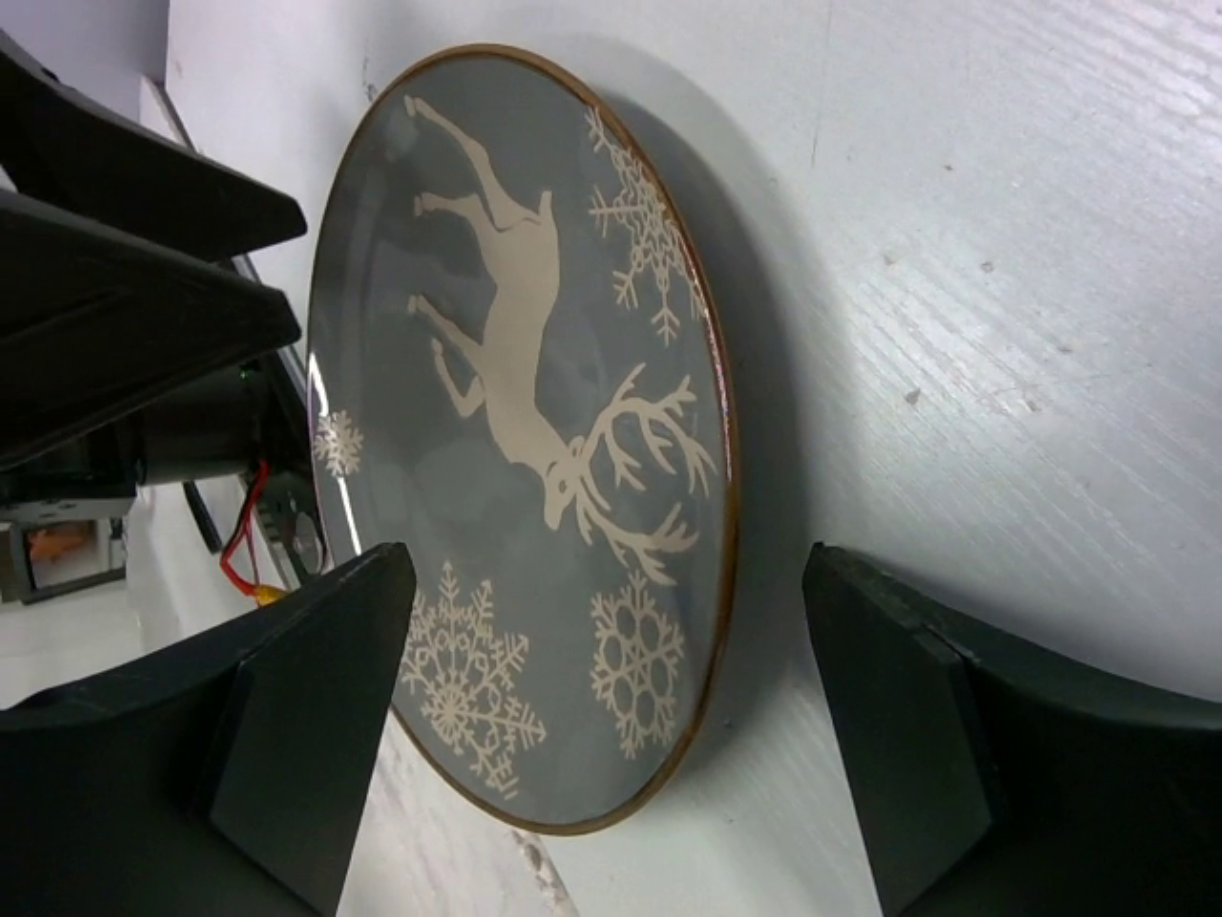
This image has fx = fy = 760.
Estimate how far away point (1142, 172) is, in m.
0.102
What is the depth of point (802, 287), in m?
0.144
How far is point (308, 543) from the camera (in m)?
0.365
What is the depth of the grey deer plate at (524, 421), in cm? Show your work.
Physical span ≈ 19.7 cm
Opposite edges: (489, 47), (557, 831)
Apparent span = √((557 - 489)² + (831 - 47)²) = 787 px
Depth = focal length · physical span / apparent span = 760 · 19.7 / 787 = 19.0 cm
